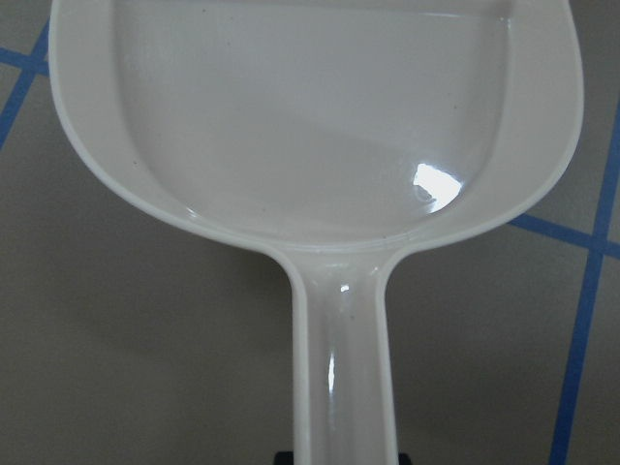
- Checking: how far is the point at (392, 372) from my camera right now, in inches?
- Relative to the camera, the point at (392, 372) sits at a depth of 11 inches.
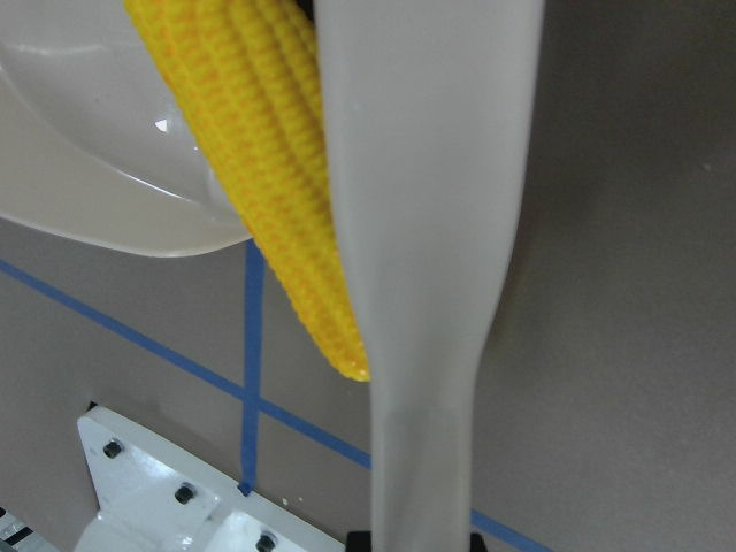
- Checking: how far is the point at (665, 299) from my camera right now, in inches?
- Relative to the camera, the point at (665, 299) sits at a depth of 6 inches.
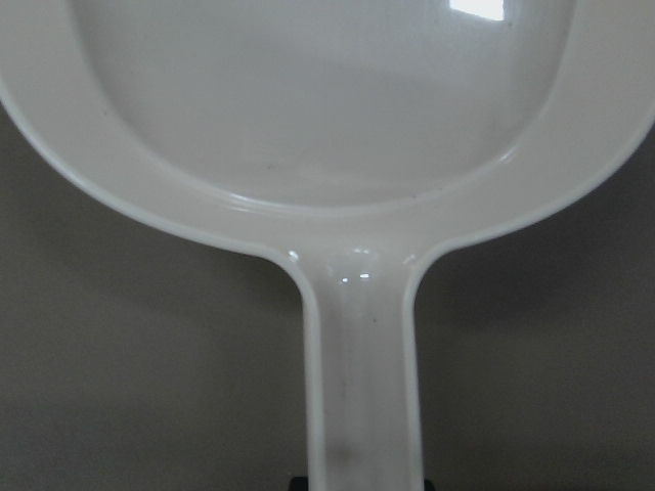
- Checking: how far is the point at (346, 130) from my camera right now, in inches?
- Relative to the camera, the point at (346, 130) sits at a depth of 7 inches.
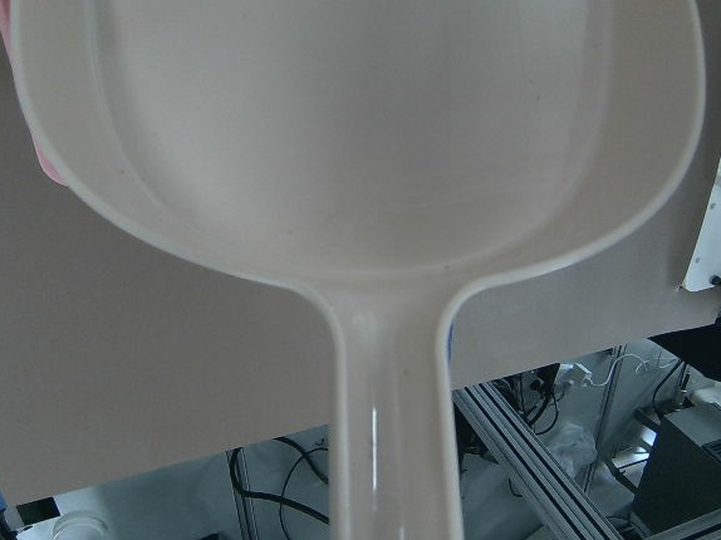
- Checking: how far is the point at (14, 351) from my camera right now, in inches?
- Relative to the camera, the point at (14, 351) sits at a depth of 16 inches.
